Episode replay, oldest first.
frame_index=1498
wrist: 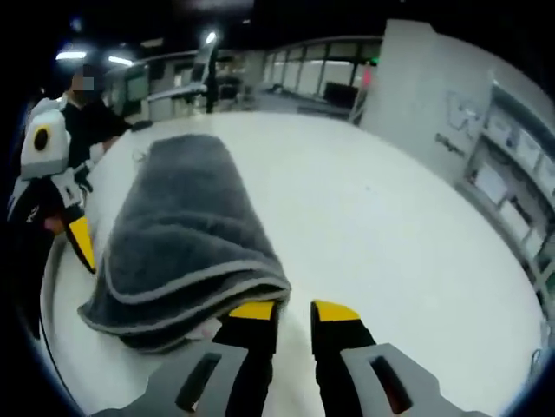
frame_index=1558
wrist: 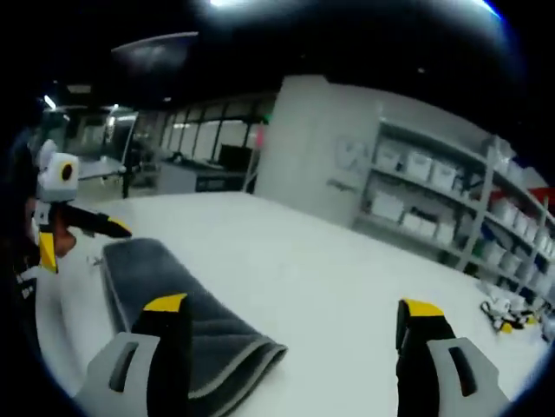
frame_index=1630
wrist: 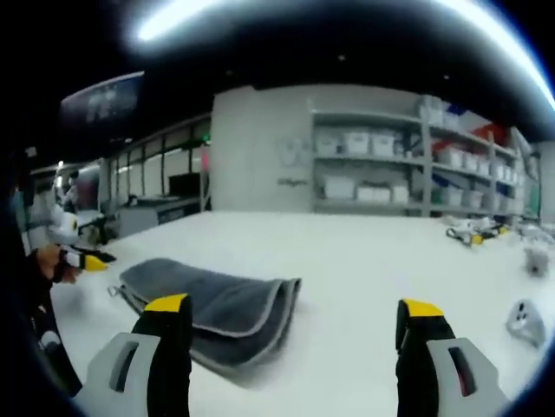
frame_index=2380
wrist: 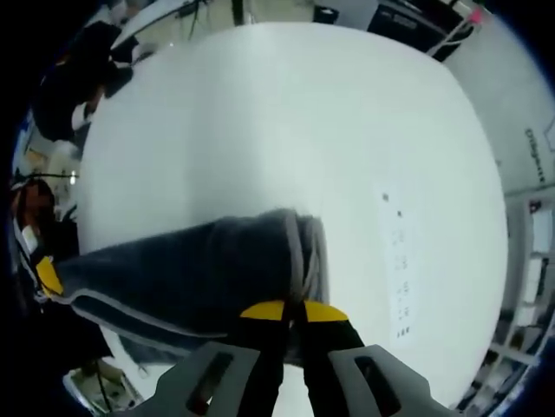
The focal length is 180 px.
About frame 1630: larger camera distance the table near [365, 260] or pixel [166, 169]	pixel [166, 169]
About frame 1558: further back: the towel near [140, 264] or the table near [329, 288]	the table
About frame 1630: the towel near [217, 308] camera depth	21.1 cm
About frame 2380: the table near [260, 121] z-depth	22.6 cm
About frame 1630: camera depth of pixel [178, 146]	354.0 cm
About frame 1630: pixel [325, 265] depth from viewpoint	43.8 cm
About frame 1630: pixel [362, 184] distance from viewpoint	261.0 cm
